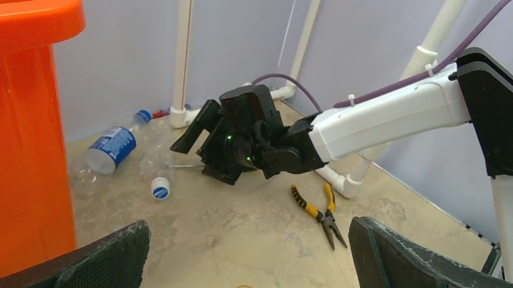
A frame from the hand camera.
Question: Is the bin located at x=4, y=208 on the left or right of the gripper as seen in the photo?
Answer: left

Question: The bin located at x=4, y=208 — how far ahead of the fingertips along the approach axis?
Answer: 2.4 in

